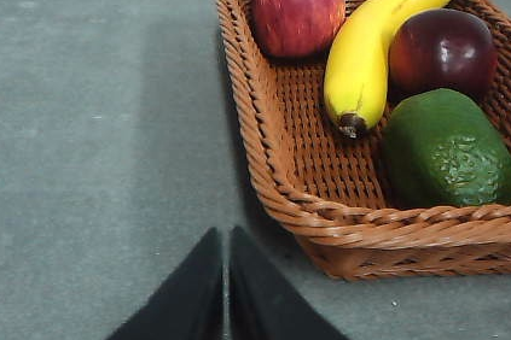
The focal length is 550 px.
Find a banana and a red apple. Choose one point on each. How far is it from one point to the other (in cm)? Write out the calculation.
Banana: pixel (377, 39), depth ≈ 36.0 cm
Red apple: pixel (297, 5), depth ≈ 37.3 cm
Offset across the image ≈ 5.6 cm
Depth offset = 37.3 − 36.0 = 1.3 cm
Straight-line distance = √(offset across the image² + depth offset²) = √(5.6² + 1.3²) = 5.7 cm
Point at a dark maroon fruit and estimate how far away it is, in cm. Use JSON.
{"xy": [442, 51], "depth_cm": 32.7}
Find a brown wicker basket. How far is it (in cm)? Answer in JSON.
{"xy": [411, 232], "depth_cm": 20.6}
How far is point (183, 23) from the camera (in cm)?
49.4
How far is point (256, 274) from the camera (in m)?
0.097
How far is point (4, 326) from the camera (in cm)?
23.1
